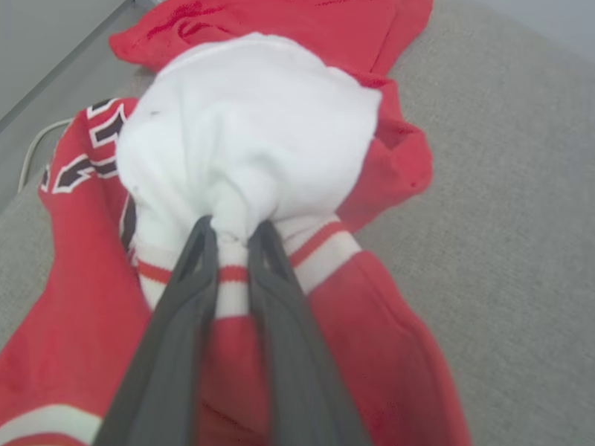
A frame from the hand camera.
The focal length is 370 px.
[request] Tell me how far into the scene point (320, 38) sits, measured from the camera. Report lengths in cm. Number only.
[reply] 22.7
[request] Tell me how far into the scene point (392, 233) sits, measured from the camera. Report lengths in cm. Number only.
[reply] 20.1
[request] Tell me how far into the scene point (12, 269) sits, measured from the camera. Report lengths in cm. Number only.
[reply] 17.0
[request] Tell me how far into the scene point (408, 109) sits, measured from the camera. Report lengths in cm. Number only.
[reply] 23.5
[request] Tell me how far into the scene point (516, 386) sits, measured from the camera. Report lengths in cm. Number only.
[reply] 18.4
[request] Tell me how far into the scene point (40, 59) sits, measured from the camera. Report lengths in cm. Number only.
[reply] 49.9
